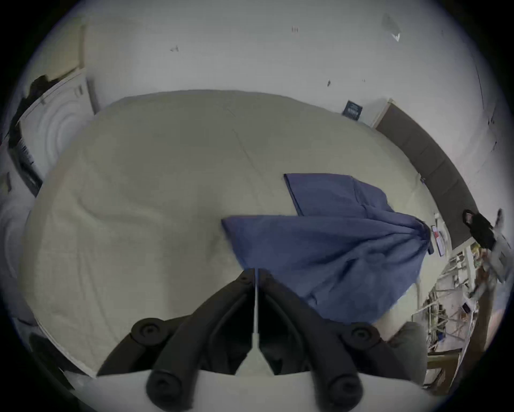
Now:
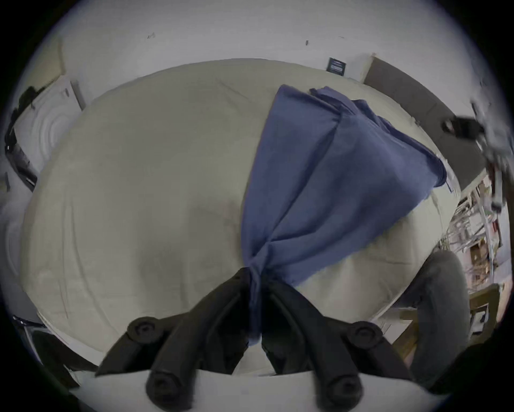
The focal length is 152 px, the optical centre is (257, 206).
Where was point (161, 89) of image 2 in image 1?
[174, 136]
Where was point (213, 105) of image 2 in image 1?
[231, 196]
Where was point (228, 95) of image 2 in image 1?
[247, 177]
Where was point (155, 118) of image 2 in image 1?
[170, 198]
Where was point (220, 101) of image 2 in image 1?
[238, 189]
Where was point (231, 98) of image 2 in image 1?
[250, 184]
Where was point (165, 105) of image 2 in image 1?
[179, 177]
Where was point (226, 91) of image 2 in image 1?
[245, 169]
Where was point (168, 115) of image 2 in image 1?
[184, 200]
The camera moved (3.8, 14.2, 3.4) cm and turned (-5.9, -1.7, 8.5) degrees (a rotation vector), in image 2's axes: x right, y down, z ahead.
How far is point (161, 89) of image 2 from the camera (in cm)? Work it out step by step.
Match in image 1: (174, 136)
Lens distortion: too large to triangulate
Estimated depth ≈ 28.1 cm
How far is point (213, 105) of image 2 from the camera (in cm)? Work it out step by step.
Match in image 1: (231, 196)
Lens distortion: too large to triangulate
Estimated depth ≈ 22.5 cm
